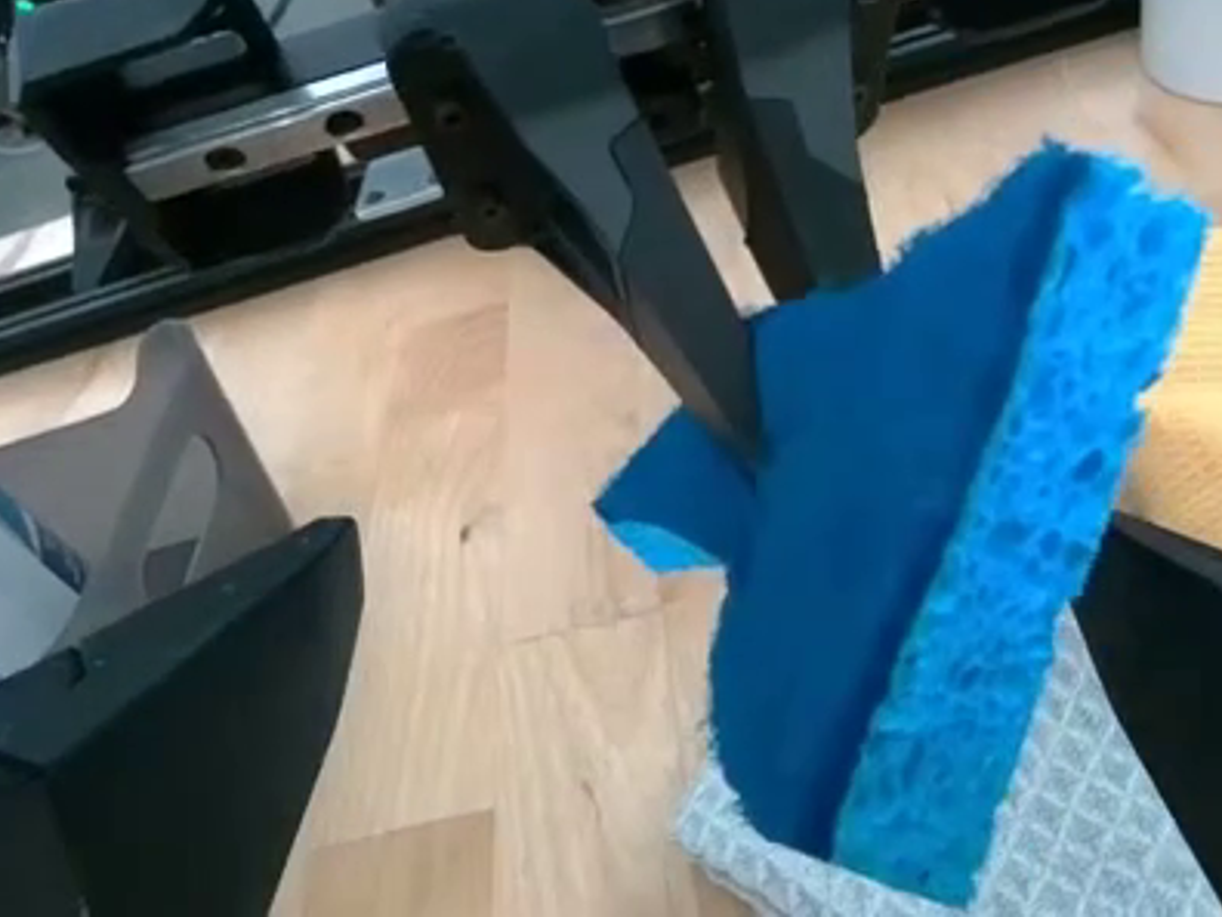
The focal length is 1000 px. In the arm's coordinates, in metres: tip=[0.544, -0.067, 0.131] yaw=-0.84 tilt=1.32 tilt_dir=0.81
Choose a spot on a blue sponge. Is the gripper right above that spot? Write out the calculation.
Blue sponge: at (899, 535)
Where the gripper would land: (721, 585)
Error right in the image ~ 0.019 m
Error up in the image ~ -0.015 m (measured in the arm's xy plane; from this camera angle, the point appears above the landing spot)
Image right, in the arm's axes = (cos(yaw), sin(yaw)) = (cos(-0.84), sin(-0.84)) = (0.667, -0.745)
Image up, in the arm's axes = (-sin(yaw), cos(yaw)) = (0.745, 0.667)
Move = error right * image right + error up * image up = 0.019 * (0.667, -0.745) + (-0.015) * (0.745, 0.667) = (0.001, -0.024) m
Target = tip + move = (0.544, -0.067) + (0.001, -0.024) = (0.545, -0.091) m
Length of the move = sqrt(0.001**2 + (-0.024)**2) = 0.024 m
Lined up (within 0.02 m)? 0.024 >= 0.02, so no
